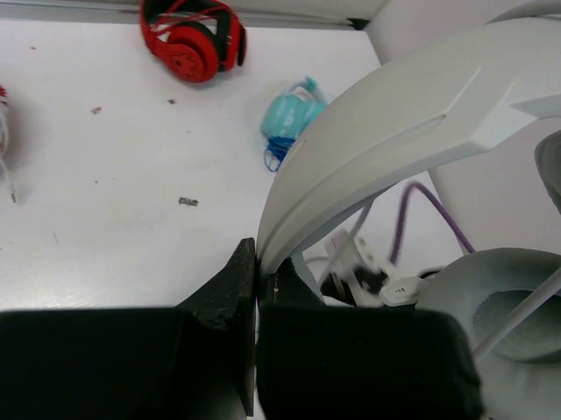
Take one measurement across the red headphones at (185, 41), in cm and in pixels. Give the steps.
Actual size ~ 15.4 cm
Edge pixels: (145, 41), (245, 41)
Size in the image = 245 - 145 = 100 px
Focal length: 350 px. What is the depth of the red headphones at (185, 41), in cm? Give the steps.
Depth = focal length * actual size / size in the image = 350 * 15.4 / 100 = 53.9 cm
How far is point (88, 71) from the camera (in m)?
0.50
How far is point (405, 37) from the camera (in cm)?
77.7
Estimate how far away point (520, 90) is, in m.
0.07
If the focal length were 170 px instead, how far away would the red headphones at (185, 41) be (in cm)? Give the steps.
Depth = focal length * actual size / size in the image = 170 * 15.4 / 100 = 26.2 cm
